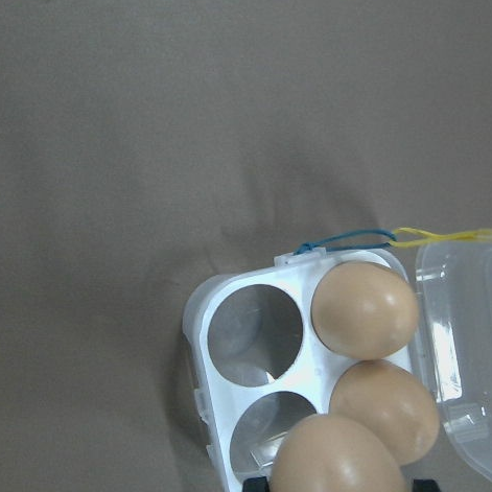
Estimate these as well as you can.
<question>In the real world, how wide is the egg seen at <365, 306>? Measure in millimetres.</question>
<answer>roughly 46 mm</answer>
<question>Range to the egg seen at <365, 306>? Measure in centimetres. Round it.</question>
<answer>roughly 20 cm</answer>
